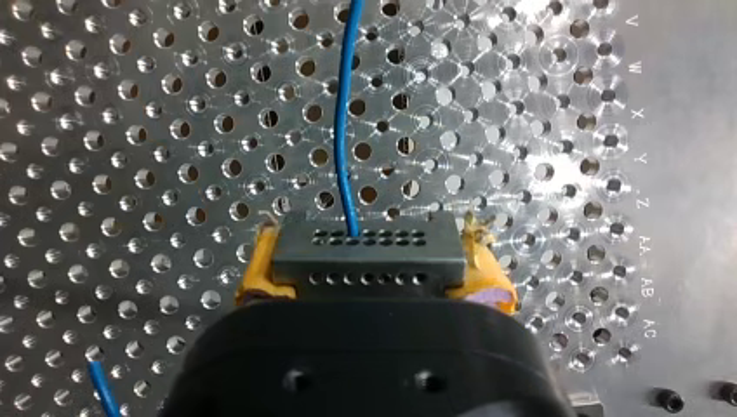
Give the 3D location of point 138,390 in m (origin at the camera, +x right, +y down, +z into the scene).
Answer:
(-0.111, 0.085, 0.255)

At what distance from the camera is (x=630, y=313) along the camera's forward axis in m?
0.24

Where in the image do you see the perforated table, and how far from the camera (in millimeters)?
[131, 129], 239 millimeters

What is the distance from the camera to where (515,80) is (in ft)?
0.76

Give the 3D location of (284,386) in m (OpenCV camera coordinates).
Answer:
(-0.011, 0.024, 0.072)

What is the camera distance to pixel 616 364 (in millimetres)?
248

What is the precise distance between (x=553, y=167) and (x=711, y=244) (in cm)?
8.2

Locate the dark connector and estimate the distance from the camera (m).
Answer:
(364,249), 0.118 m

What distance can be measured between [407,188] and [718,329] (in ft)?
0.53

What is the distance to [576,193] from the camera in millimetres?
238

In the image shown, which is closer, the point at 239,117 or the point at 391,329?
the point at 391,329

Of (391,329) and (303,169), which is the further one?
(303,169)

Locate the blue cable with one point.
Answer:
[343, 113]

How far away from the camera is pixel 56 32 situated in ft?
0.76

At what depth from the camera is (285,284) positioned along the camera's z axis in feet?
0.39

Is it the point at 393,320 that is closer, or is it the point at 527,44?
the point at 393,320

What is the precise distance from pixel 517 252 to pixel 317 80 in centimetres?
12.1

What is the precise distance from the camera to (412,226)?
126 millimetres

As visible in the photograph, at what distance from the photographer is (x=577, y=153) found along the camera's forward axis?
0.774ft

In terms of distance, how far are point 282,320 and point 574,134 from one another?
7.62 inches
